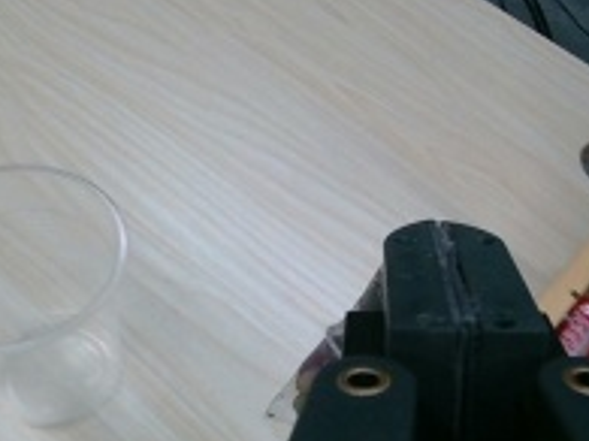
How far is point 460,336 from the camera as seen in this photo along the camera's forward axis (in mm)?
79

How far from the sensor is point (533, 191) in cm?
38.8

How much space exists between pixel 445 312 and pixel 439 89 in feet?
1.220

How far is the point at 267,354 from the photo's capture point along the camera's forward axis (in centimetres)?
30.5

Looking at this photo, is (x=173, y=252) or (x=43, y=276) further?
(x=173, y=252)

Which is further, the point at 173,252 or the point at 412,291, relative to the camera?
the point at 173,252

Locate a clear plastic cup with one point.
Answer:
[4, 285]

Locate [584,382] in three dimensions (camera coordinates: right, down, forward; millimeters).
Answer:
(33, 19, 71)

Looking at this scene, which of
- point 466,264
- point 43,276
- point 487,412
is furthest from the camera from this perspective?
point 43,276

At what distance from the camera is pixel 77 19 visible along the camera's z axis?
42.5cm

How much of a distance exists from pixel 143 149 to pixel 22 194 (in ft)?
0.424

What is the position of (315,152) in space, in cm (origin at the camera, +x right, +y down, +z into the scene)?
(1.4, -3.9, 38.4)

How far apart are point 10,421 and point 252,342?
102 millimetres

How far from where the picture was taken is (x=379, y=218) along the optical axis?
361 millimetres

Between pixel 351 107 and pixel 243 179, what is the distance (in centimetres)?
9.2

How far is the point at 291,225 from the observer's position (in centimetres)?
35.2

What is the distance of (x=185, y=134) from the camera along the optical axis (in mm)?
380

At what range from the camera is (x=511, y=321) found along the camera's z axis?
0.080m
